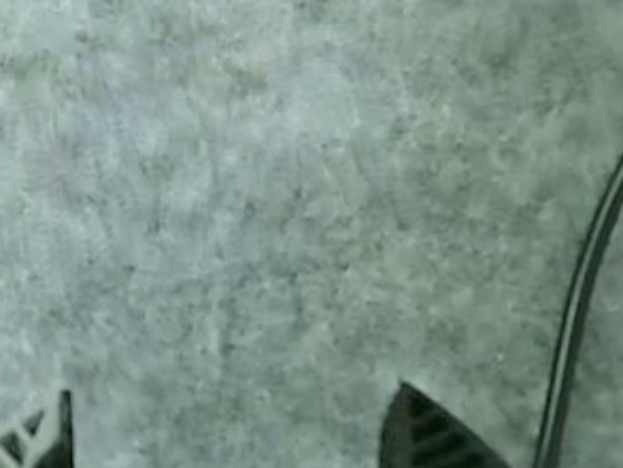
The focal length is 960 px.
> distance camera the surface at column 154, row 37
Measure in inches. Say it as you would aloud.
Six inches
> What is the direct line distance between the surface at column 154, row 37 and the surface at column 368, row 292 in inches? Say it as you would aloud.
Two inches
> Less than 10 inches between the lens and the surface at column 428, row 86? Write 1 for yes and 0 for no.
1
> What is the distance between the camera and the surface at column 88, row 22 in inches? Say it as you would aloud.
Six inches
